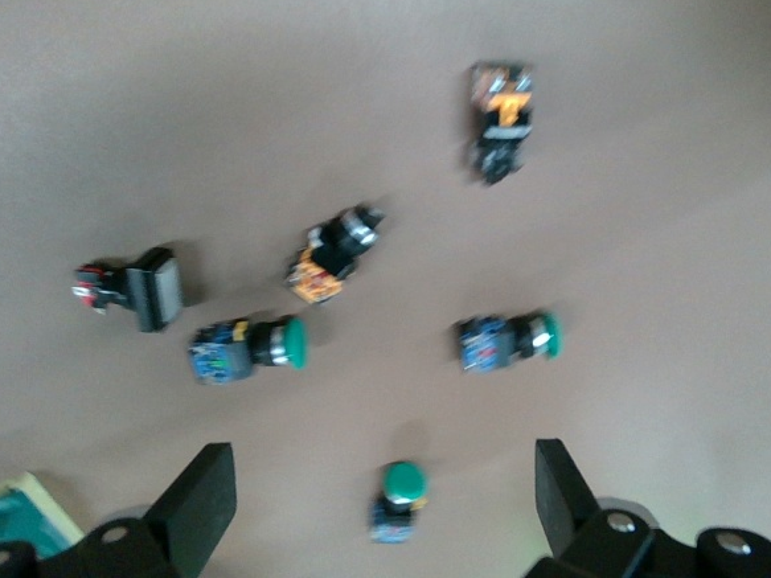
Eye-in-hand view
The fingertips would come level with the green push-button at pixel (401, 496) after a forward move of 27cm.
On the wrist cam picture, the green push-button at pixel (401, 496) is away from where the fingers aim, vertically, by 18cm down.
